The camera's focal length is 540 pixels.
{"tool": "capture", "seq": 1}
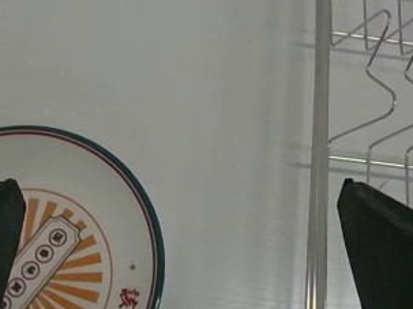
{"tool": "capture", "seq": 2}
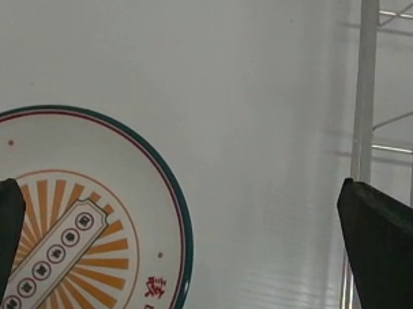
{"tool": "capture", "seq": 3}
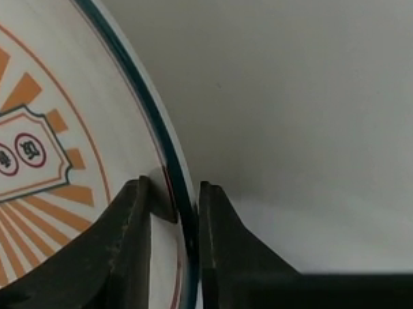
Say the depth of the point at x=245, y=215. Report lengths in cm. approx. 15.1 centimetres
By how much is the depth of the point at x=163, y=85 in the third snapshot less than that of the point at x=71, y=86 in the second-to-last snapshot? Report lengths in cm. 25.8 centimetres
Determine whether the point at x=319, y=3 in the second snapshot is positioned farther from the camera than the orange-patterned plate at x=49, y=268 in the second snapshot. yes
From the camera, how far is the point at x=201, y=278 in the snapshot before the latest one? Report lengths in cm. approx. 36.2 centimetres
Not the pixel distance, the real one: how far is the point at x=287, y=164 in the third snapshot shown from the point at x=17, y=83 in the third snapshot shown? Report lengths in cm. approx. 8.5 centimetres
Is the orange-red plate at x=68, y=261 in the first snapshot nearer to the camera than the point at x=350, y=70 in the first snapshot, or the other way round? the orange-red plate at x=68, y=261 in the first snapshot
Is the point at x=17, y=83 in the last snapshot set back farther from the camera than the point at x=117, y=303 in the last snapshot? yes
